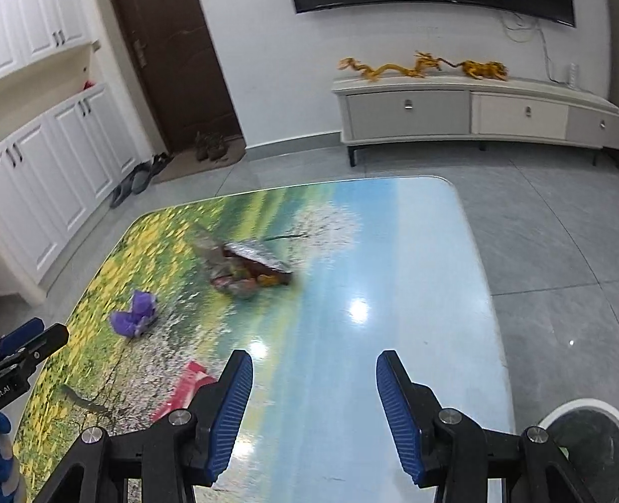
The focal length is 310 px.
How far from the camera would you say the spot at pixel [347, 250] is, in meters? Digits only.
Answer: 0.351
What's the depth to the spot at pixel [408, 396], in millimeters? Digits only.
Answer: 79
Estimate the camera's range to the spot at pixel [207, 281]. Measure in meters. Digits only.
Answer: 0.365
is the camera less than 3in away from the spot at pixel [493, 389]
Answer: No
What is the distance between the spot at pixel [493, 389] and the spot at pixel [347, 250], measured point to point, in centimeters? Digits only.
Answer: 21.6
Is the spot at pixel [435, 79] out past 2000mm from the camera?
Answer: No
